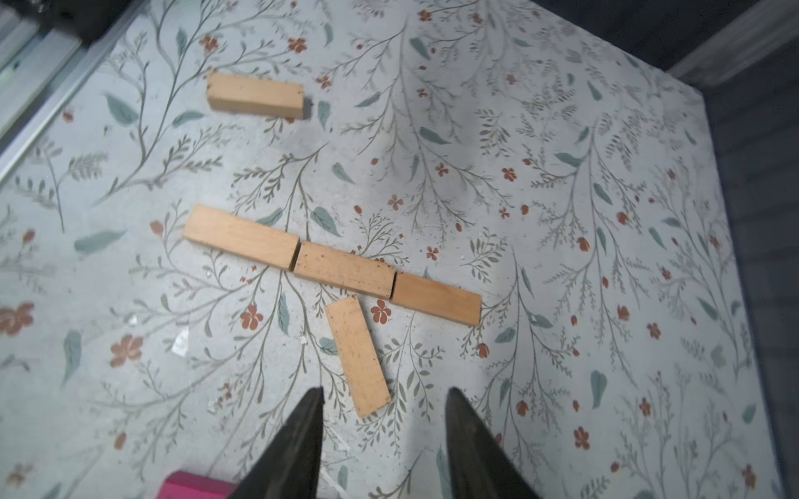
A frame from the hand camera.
<question>Estimate the camera's range to the lone tan block located at (255,95).
a) 240 mm
b) 124 mm
c) 463 mm</question>
<answer>a) 240 mm</answer>
<question>Hey, how wide's the angled tan block located at (357,356)?</question>
<answer>25 mm</answer>
